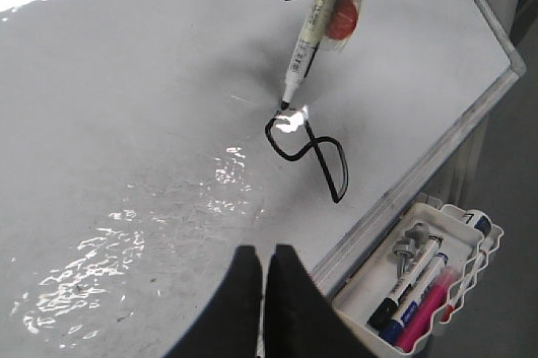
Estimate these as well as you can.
Operator: How far to the left or right of where the gripper is pointing is the marker near (383, 313) (cm)? Digits only. Positive means right.
Robot: 12.3
Operator: Tell me how far into the scene the marker near (383, 313) sits, measured from the camera. Measure in cm. Digits only.
Robot: 49.9
Operator: up or down in the cam view to aim at the marker near (383, 313)
Robot: down
